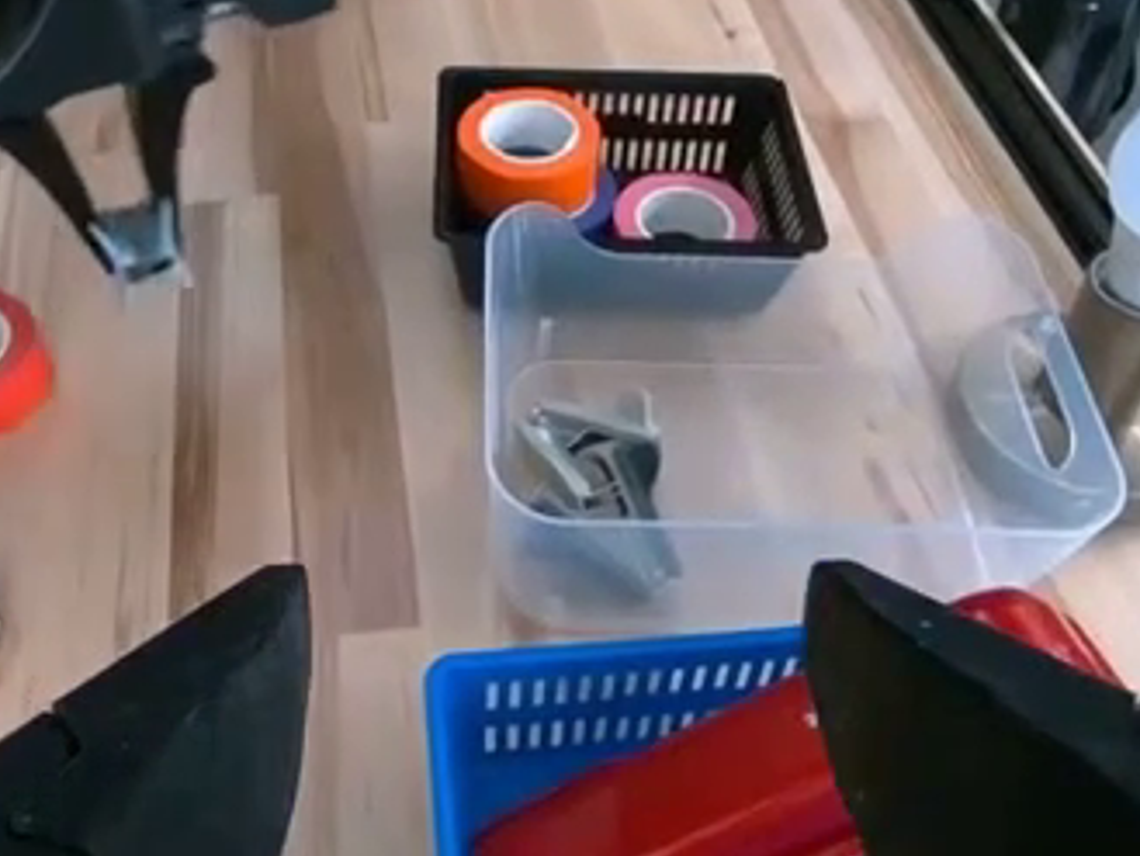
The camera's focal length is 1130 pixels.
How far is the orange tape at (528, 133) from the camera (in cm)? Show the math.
Real size ≈ 5.9 cm
Edge pixels: (459, 154), (597, 154)
Size in pixels = 597 - 459 = 138 px
Distance from the camera = focal length · real size / size in pixels = 1130 · 5.9 / 138 = 48.3 cm
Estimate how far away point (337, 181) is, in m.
0.538
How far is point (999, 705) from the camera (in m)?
0.075
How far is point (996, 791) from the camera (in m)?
0.076
